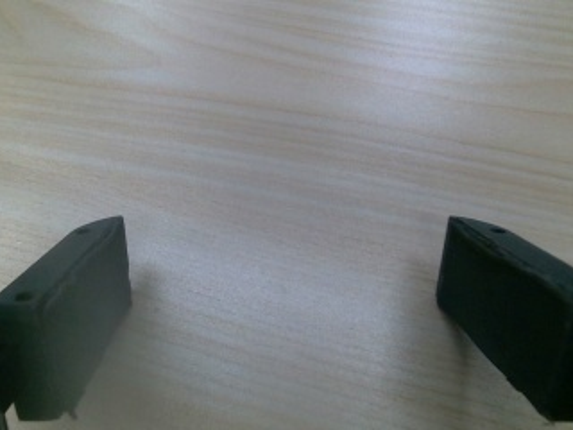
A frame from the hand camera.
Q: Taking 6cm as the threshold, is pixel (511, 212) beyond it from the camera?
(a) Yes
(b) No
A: (a) Yes
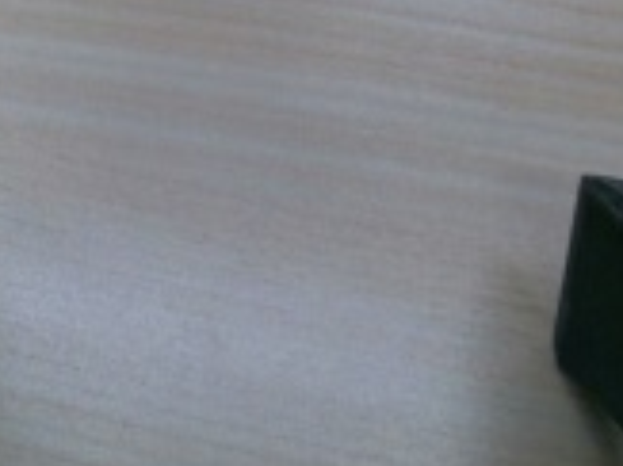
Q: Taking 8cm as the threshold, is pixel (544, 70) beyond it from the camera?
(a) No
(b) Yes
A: (b) Yes
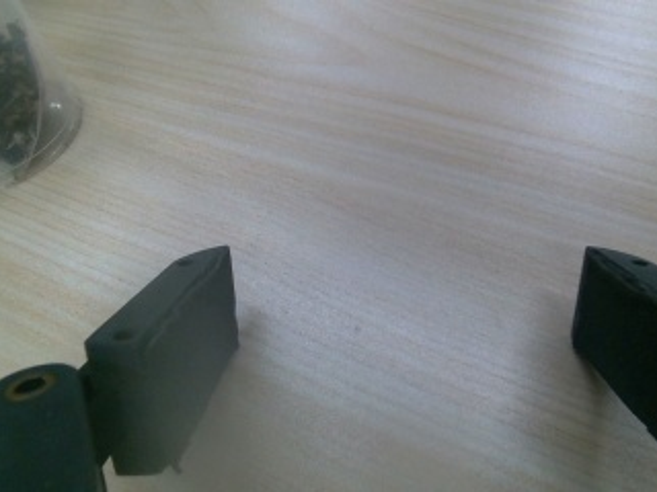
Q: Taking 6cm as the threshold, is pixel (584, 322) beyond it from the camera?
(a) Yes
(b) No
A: (a) Yes
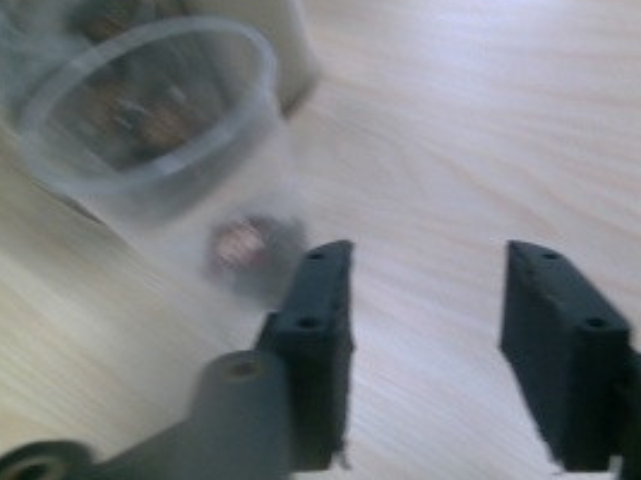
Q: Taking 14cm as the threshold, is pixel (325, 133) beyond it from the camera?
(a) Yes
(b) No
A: (a) Yes
